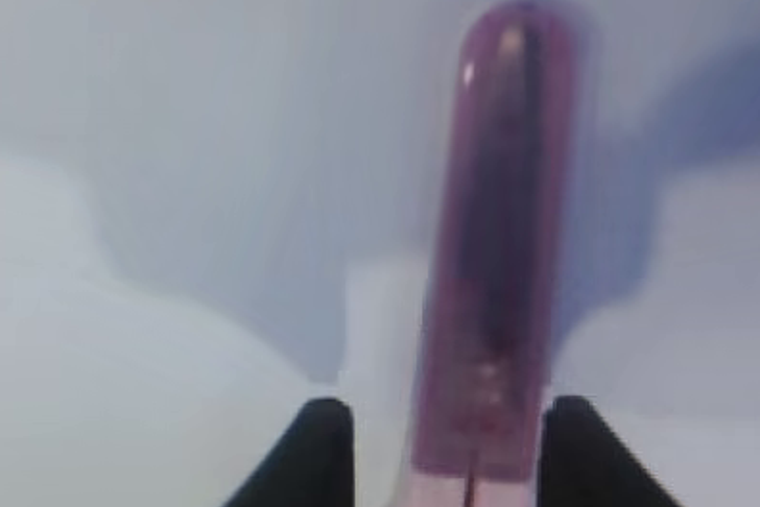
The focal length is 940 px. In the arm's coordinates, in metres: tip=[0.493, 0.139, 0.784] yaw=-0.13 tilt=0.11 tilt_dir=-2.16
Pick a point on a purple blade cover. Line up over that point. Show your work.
Purple blade cover: at (496, 210)
Going straight down, the gripper lands at: (451, 381)
Error right in the image ≈ 0.006 m
Error up in the image ≈ 0.027 m
Image right, in the arm's axes = (cos(yaw), sin(yaw)) = (cos(-0.13), sin(-0.13)) = (0.992, -0.130)
Image up, in the arm's axes = (-sin(yaw), cos(yaw)) = (0.130, 0.992)
Move = error right · image right + error up · image up = 0.006 · (0.992, -0.130) + 0.027 · (0.130, 0.992) = (0.009, 0.026) m
Target = tip + move = (0.493, 0.139) + (0.009, 0.026) = (0.502, 0.165) m
Length of the move = √(0.009² + 0.026²) = 0.028 m
Lined up to begin with (within 0.02 m)? 0.028 ≥ 0.02, so no
